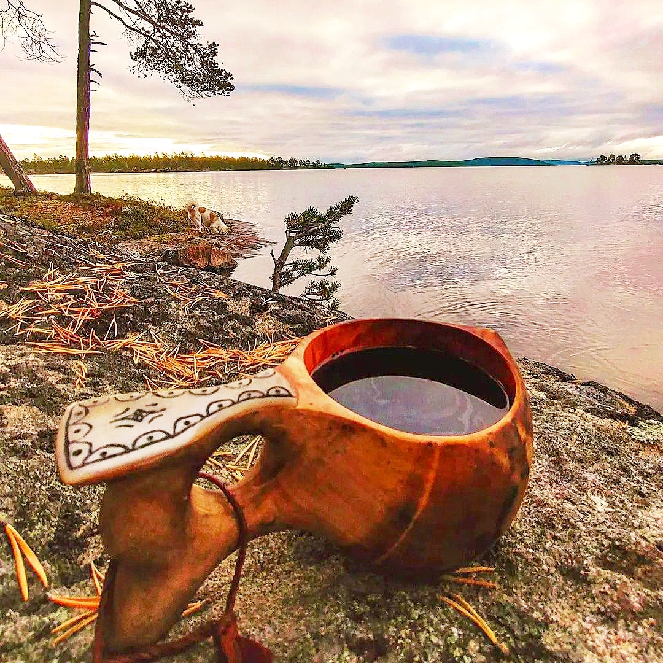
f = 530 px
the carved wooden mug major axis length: 14.1cm
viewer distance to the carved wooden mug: 16.9cm
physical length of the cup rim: 8.7cm
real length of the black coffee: 7.6cm
